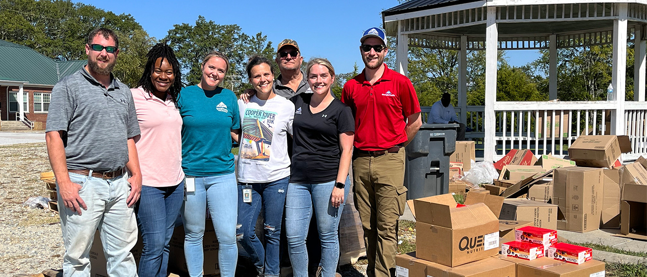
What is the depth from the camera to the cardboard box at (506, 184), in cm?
732.0
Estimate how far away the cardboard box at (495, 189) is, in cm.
694.9
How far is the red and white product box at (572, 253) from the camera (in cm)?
340.2
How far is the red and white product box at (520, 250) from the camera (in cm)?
344.1
